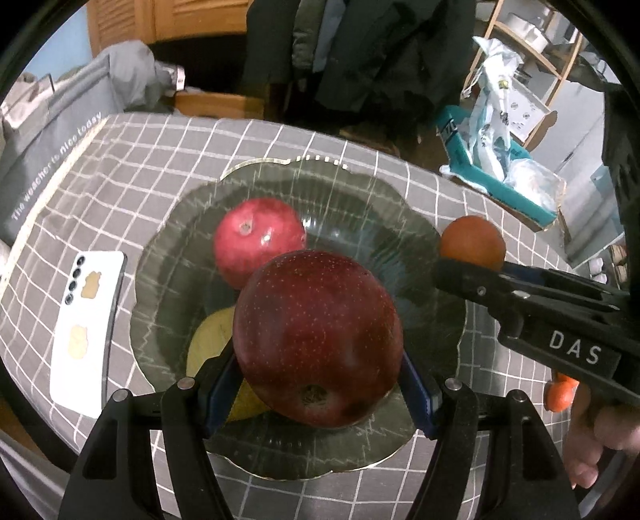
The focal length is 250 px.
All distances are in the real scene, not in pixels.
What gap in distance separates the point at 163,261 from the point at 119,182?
15.5 centimetres

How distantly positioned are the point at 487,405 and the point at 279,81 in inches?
23.07

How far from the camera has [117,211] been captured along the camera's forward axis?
204 mm

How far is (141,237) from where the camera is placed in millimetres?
202

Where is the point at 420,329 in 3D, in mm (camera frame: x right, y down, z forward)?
(79, 46, 176)

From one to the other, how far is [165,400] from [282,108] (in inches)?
31.59

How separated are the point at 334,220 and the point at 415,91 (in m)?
0.44

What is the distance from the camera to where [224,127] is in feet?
0.82

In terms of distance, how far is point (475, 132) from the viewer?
392mm

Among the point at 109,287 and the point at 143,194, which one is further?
the point at 143,194

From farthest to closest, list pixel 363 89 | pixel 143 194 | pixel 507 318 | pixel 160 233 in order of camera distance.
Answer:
pixel 363 89, pixel 143 194, pixel 160 233, pixel 507 318

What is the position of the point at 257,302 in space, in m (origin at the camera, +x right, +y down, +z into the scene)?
(-0.020, 0.011, 0.079)

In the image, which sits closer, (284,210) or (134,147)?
(284,210)

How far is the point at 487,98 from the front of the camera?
0.32m

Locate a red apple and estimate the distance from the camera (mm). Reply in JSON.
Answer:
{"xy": [257, 240], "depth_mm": 158}

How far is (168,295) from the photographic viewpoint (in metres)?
0.18

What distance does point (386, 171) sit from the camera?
25.9 cm

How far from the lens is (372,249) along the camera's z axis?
21.9cm
